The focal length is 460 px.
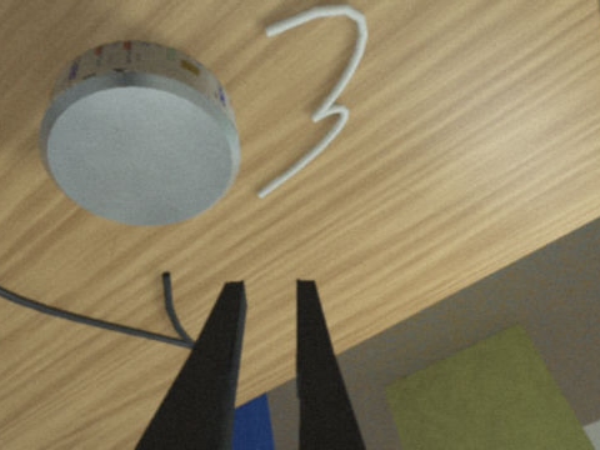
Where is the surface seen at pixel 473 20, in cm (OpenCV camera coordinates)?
(8.4, -9.9, 22.2)

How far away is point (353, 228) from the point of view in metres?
0.317

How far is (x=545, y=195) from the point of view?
33.2 cm

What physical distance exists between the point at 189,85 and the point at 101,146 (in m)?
0.046

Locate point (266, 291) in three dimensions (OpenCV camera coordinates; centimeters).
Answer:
(-2.5, 5.1, 35.2)

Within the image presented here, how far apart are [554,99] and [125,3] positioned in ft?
0.771

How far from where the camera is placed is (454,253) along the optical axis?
0.363 meters

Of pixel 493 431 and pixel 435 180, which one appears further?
pixel 493 431

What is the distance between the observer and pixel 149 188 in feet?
0.703

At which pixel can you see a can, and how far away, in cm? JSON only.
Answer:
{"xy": [139, 134], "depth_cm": 19.3}

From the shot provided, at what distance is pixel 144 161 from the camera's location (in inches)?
8.00

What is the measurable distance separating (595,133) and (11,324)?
16.29 inches

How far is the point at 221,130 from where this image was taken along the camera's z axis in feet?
0.653

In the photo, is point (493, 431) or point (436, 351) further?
point (436, 351)

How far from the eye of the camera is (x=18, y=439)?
1.478ft

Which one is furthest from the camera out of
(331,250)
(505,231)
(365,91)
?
(505,231)

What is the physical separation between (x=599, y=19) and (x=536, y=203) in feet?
0.451

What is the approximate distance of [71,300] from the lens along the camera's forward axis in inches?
12.44
